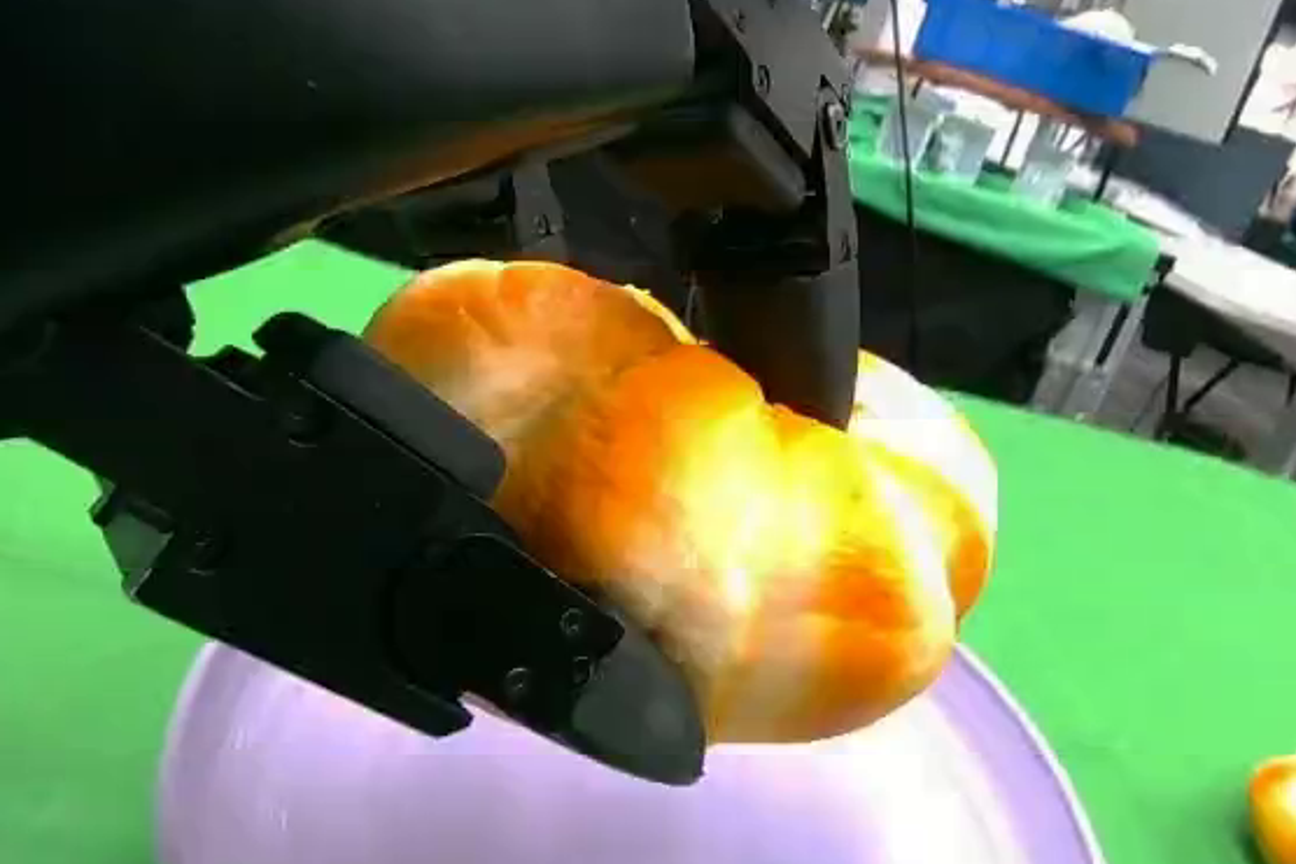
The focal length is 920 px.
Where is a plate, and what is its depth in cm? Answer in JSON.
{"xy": [350, 811], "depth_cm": 17.9}
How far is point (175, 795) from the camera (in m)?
0.15
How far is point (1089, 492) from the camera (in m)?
0.47
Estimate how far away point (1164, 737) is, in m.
0.29
